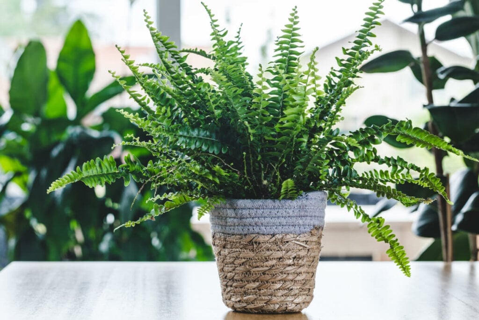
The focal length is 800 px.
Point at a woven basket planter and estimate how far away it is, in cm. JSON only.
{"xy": [268, 252], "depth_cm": 100.7}
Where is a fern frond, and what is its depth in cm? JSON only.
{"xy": [162, 208], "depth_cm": 98.9}
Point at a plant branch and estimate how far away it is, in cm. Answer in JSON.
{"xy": [437, 154], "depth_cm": 173.0}
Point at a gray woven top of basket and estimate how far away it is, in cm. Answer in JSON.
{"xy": [270, 215], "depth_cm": 100.7}
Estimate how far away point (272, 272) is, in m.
1.01
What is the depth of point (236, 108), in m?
0.98
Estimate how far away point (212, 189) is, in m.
1.03
